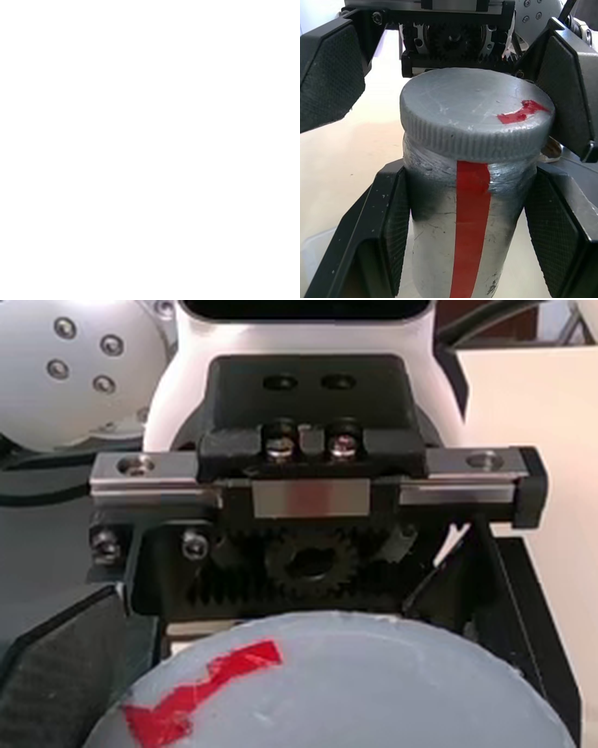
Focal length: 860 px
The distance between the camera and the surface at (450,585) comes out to 0.149 m.
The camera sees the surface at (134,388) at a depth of 0.224 m.
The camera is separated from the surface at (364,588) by 0.151 m.
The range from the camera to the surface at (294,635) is 0.088 m.
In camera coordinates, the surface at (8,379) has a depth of 0.223 m.
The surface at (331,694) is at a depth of 0.081 m.
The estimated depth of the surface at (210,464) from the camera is 0.137 m.
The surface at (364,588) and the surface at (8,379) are 0.121 m apart.
